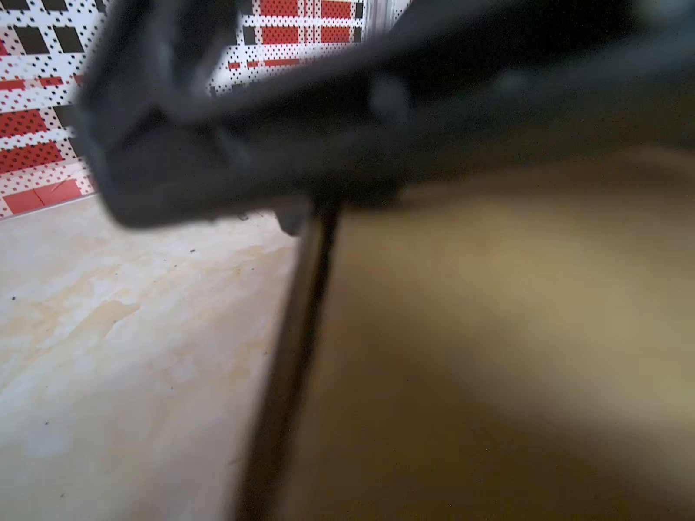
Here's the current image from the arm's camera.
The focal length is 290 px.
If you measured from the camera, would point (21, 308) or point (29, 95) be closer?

Point (21, 308).

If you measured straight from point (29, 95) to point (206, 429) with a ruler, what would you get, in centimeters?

39 cm.

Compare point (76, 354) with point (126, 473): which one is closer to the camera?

Point (126, 473).

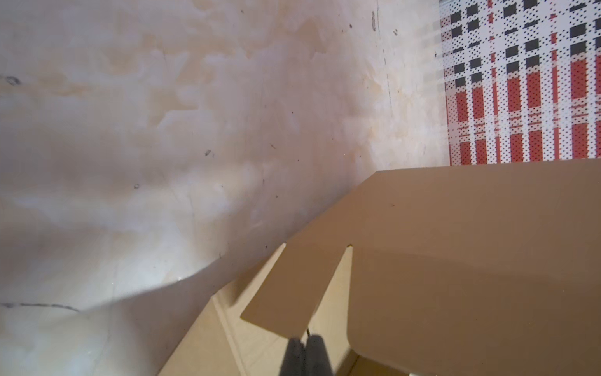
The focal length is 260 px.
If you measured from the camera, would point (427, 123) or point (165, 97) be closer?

Point (165, 97).

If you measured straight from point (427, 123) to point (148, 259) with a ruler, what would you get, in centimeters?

51 cm.

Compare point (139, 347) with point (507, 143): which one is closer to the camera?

Point (139, 347).

